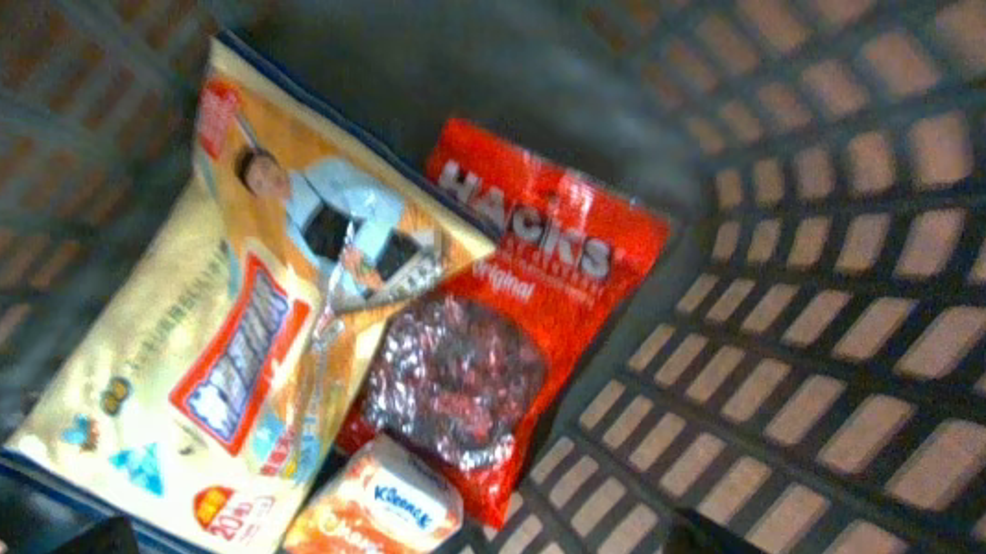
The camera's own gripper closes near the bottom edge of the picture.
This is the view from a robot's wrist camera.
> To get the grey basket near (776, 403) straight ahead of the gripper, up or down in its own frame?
Go down.
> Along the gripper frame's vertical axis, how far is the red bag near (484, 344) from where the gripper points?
Move the gripper 51 mm down.
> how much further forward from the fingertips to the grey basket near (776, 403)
About 106 mm along the axis.
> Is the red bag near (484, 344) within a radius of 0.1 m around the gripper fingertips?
nope
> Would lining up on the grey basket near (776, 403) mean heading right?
yep
